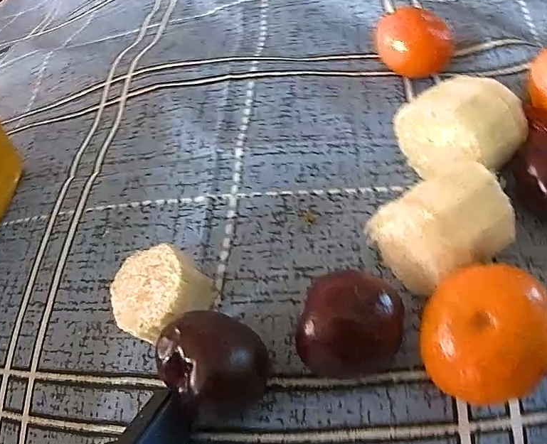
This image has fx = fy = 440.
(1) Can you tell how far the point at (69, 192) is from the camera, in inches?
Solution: Estimated at 7.2 in.
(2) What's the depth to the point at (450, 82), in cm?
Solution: It's 13.8 cm away.
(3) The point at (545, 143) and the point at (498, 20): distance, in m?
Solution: Straight line: 0.129 m.
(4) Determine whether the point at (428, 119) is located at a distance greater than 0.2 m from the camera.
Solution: Nope.
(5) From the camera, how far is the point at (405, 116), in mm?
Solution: Depth: 140 mm.
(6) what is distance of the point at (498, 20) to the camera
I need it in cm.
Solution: It's roughly 20.9 cm from the lens.
